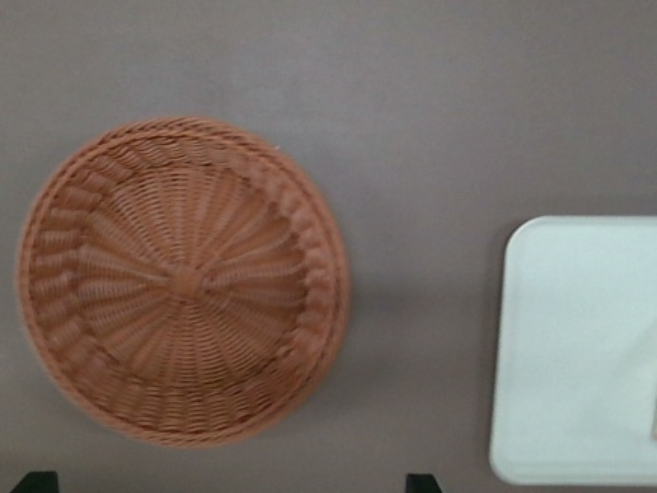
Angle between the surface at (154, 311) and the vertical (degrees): 87
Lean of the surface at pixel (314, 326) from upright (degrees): 36
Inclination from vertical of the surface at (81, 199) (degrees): 33
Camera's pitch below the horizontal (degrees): 83
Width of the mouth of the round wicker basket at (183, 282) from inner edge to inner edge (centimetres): 27.3
